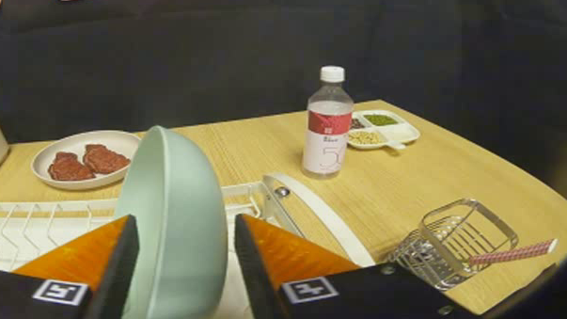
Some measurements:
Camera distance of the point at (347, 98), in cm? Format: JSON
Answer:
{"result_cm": 40}
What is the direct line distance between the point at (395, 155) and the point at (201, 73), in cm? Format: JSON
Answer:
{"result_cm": 44}
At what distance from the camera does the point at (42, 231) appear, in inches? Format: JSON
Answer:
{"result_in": 11}
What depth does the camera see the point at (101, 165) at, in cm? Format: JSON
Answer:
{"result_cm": 41}
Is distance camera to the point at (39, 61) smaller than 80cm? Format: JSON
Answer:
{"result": true}
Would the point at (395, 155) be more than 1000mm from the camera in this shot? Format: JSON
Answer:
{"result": false}
